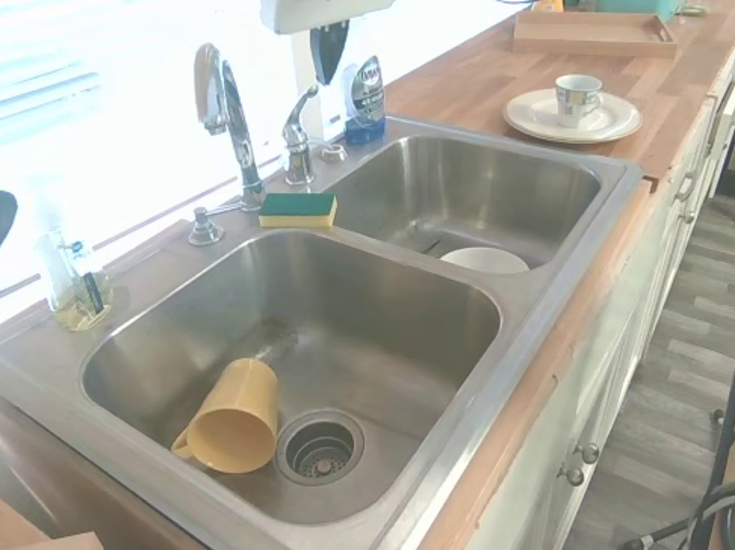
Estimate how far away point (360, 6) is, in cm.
77.7
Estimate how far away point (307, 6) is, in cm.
71.9
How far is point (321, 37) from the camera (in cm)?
77.3
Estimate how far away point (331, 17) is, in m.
0.756
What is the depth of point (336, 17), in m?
0.761
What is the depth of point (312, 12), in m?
0.729
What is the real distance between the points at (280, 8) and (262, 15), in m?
0.030
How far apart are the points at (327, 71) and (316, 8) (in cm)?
10.5
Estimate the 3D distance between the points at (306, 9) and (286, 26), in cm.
3.2
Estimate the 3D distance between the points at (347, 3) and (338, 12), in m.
0.017
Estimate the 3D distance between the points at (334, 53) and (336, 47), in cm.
0.9
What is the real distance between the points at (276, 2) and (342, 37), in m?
0.131
